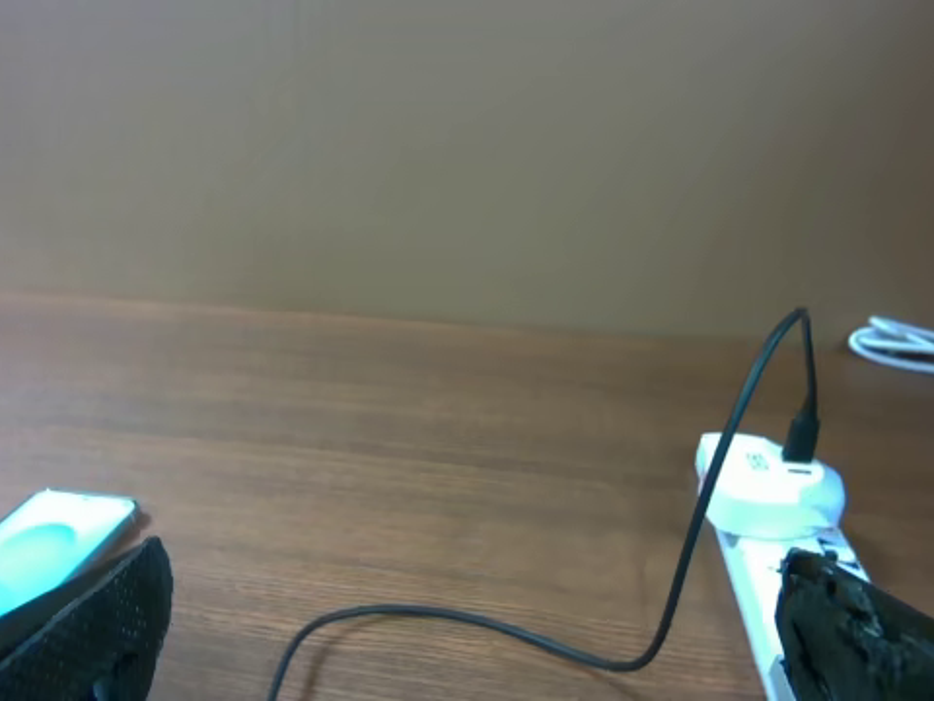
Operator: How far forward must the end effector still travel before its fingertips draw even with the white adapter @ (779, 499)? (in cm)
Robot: 19.1 cm more.
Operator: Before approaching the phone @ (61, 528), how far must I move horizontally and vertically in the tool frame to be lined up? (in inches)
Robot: In the gripper frame, pointing the fingers straight at the phone @ (61, 528) calls for a shift of 9.1 in to the left and 6.4 in down.
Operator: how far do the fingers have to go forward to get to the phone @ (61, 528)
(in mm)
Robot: That'd be 200 mm.
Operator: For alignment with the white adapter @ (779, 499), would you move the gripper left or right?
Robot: Right, I think.
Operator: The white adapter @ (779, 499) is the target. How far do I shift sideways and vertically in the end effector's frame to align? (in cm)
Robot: Move the gripper 15.4 cm to the right and 13.3 cm down.
